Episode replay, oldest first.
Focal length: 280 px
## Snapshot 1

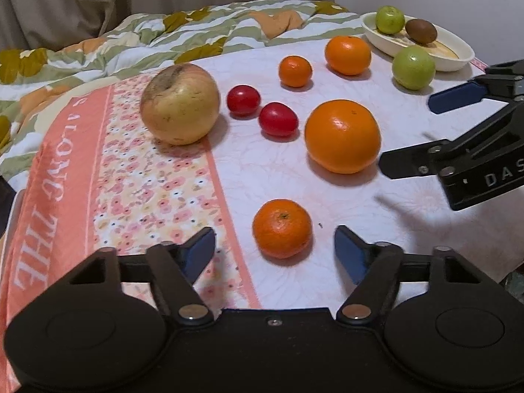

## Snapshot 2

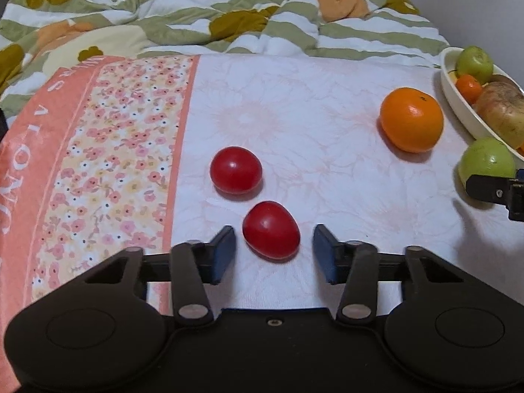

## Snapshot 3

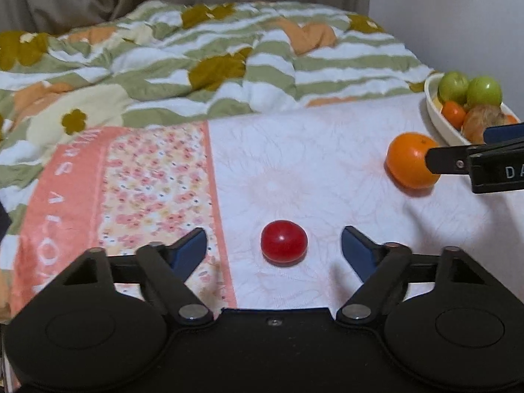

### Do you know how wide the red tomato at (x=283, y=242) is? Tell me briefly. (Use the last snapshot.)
The red tomato at (x=283, y=242) measures 3.4 cm across.

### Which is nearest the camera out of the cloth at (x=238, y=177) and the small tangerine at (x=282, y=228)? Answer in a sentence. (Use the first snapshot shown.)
For the cloth at (x=238, y=177) versus the small tangerine at (x=282, y=228), closer to the camera is the small tangerine.

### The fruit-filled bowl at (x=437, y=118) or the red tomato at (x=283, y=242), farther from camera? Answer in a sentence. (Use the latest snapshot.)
Between the fruit-filled bowl at (x=437, y=118) and the red tomato at (x=283, y=242), the greater distance from the camera belongs to the fruit-filled bowl.

